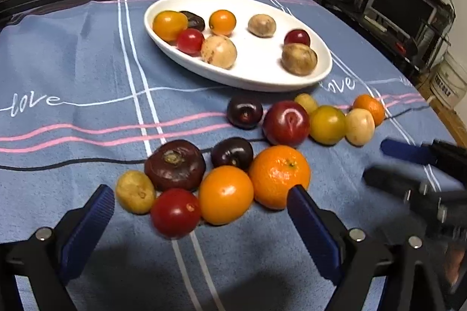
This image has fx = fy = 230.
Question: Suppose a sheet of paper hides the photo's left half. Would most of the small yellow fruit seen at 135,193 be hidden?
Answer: yes

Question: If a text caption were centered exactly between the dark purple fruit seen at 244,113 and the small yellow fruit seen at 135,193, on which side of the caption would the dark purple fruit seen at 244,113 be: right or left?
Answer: right

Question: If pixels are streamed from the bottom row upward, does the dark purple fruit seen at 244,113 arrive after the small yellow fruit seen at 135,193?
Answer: yes

